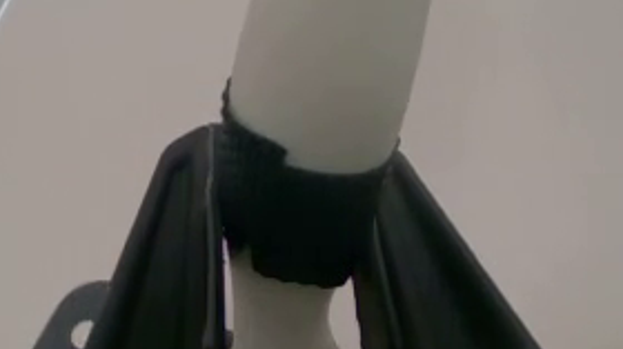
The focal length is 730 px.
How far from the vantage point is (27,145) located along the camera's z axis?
533mm

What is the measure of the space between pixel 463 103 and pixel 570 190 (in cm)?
8.7

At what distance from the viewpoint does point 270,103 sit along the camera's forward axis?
0.083 m

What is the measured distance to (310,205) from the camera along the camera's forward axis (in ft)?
0.300

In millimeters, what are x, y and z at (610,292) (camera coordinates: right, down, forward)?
(149, 60, 384)

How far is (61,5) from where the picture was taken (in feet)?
2.044

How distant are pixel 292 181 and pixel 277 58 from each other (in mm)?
17

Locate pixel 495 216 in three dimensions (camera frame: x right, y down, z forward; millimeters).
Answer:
(101, 24, 421)

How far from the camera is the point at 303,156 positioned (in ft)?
0.283

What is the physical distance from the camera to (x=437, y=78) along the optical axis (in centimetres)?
48.5

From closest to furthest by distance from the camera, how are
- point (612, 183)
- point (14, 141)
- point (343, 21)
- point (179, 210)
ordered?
point (343, 21) < point (179, 210) < point (612, 183) < point (14, 141)

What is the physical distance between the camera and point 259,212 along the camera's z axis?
0.094 meters

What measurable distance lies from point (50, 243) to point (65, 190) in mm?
43

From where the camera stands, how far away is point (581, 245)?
40.1 cm

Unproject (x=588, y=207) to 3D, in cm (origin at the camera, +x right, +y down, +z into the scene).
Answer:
(14.8, 1.8, 41.4)

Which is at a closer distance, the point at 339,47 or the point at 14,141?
the point at 339,47

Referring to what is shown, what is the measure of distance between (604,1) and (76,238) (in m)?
0.378

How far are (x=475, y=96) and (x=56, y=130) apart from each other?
0.301 m

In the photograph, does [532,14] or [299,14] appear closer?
[299,14]

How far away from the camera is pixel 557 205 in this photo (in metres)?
0.418

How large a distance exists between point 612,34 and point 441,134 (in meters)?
0.126

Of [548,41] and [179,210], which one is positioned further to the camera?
[548,41]

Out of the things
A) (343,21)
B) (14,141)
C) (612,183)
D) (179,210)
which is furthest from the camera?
(14,141)
